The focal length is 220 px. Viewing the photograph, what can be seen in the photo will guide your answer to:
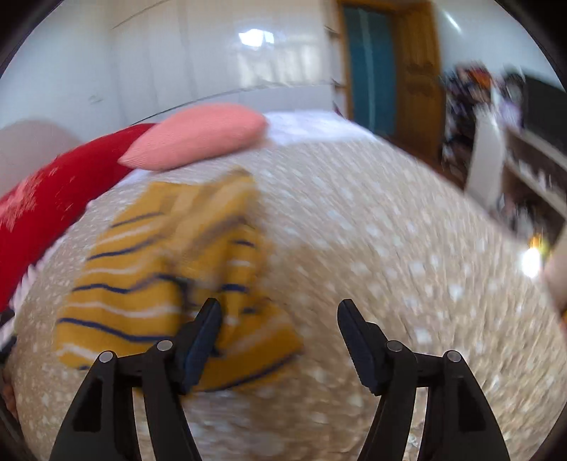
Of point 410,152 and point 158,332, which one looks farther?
point 410,152

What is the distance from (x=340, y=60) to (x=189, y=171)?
252.2 centimetres

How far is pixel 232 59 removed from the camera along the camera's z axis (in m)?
1.38

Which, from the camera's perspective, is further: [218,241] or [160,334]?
[218,241]

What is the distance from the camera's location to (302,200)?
1.089 feet

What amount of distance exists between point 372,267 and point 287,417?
6.38 inches

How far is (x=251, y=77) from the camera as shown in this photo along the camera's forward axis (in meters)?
1.52

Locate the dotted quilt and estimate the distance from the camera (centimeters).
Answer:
(390,284), 18.9 centimeters

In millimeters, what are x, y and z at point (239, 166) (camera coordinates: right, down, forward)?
(-98, -180, 490)

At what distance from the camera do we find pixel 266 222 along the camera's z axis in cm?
29.7

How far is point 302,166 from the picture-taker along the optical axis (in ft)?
1.44

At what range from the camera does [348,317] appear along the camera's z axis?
95 mm

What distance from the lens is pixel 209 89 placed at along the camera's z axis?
1.55 m

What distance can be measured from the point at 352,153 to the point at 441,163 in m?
2.08

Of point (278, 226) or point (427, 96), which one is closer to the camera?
point (278, 226)

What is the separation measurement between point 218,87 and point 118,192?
1.62m

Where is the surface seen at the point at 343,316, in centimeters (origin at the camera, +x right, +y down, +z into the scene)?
(3.2, 3.7, 10.2)

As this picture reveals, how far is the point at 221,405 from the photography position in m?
0.12
